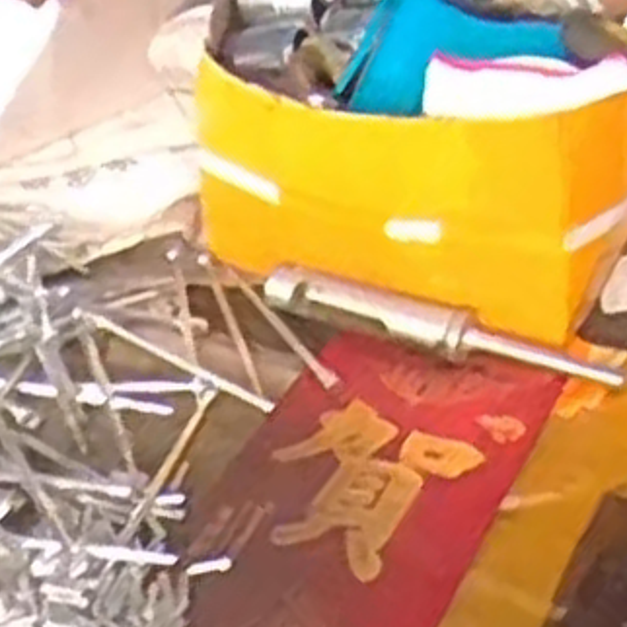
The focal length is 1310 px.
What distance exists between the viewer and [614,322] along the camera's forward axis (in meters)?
0.48

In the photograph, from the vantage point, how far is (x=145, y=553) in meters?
0.41

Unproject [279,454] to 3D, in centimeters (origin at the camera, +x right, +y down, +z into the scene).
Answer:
(-1.1, 4.6, 43.6)

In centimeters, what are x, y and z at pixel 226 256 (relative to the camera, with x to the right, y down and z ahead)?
(-3.4, -2.3, 52.3)

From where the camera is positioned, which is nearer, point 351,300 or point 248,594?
point 248,594

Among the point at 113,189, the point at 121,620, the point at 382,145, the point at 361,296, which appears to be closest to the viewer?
the point at 121,620

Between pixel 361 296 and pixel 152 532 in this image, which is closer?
pixel 152 532

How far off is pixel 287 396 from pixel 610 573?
0.417 ft

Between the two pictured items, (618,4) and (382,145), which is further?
(618,4)

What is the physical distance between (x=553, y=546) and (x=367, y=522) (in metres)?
0.06

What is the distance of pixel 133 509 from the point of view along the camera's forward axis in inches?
16.75

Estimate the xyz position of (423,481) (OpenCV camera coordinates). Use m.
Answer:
(0.035, 0.054, 0.423)

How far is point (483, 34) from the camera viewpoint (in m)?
0.46

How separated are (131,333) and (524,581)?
0.17 metres

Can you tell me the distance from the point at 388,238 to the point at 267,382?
0.219ft

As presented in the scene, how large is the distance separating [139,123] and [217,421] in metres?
0.20

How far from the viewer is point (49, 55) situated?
0.55 metres

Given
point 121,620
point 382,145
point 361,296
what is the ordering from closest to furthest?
point 121,620
point 382,145
point 361,296

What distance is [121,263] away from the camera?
52.1 cm

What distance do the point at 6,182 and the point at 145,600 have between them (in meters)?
0.24

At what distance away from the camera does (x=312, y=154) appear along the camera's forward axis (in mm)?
454

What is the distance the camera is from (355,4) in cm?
52.3

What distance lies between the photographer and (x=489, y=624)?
0.38 meters
